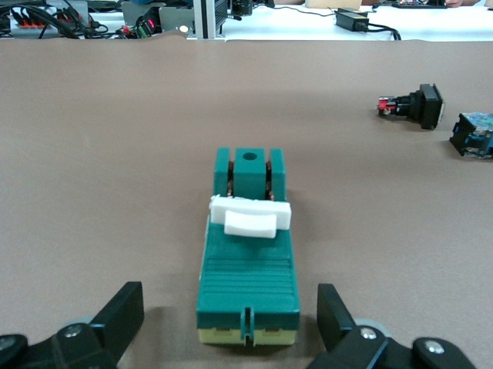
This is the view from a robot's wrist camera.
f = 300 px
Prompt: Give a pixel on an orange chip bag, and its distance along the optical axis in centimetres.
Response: Not in view

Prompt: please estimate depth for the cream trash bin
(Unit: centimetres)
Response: Not in frame

